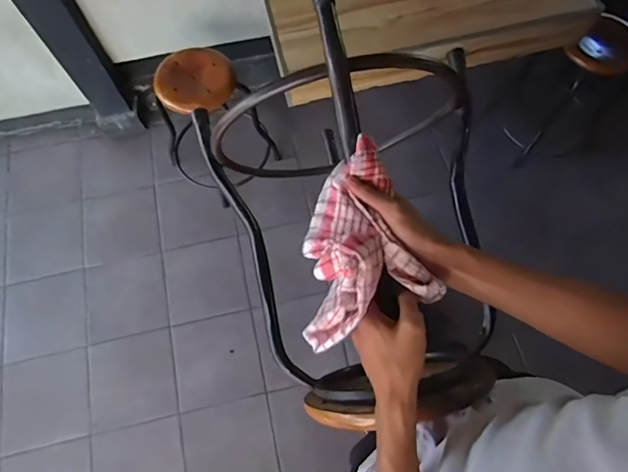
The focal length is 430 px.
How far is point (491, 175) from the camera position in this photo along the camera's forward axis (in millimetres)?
1678

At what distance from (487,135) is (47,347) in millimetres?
1727

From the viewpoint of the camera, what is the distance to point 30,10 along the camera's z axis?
1.25 metres

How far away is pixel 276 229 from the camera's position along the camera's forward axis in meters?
1.50

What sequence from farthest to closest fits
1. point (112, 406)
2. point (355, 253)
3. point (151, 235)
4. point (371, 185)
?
point (151, 235)
point (112, 406)
point (371, 185)
point (355, 253)

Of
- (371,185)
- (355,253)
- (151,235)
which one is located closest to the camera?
(355,253)

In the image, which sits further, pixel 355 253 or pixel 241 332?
pixel 241 332

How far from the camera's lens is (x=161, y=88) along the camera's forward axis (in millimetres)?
1302

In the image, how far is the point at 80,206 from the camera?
1.65 metres

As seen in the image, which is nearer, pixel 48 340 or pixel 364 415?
pixel 364 415

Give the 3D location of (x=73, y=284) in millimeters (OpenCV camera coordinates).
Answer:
(-841, 170, 1516)

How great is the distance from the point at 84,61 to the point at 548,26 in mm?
1387

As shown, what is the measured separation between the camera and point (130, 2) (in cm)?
137.2

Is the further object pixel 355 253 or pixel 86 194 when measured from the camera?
pixel 86 194

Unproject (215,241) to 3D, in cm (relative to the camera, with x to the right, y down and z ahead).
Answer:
(-34.8, 2.0, 153.6)

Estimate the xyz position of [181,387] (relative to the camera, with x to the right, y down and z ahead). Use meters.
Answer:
(-0.434, 0.498, 1.424)

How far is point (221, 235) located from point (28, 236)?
0.72 meters

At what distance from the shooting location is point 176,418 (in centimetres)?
138.9

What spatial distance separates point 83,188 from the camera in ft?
5.49

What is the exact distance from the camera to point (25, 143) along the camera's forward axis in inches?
67.30

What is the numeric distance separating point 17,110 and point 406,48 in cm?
149.7

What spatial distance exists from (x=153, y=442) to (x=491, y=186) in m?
1.50

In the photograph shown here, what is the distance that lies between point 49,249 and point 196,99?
2.636 ft
